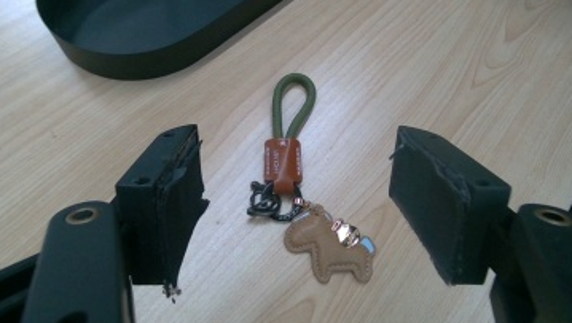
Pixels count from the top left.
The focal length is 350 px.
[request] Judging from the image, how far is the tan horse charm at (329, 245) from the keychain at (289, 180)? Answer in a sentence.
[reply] From the tan horse charm at (329, 245) to the keychain at (289, 180) it is 48 mm.
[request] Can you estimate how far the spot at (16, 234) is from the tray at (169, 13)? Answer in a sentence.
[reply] The tray at (169, 13) and the spot at (16, 234) sit about 213 mm from each other.
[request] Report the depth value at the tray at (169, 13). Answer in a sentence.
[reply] The tray at (169, 13) is at a depth of 306 mm.
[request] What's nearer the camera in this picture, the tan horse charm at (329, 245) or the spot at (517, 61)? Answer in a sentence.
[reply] Looking at the tan horse charm at (329, 245) and the spot at (517, 61), the camera sits closer to the tan horse charm at (329, 245).
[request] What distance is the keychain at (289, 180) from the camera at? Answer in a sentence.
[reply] From the lens, the keychain at (289, 180) is about 229 mm away.
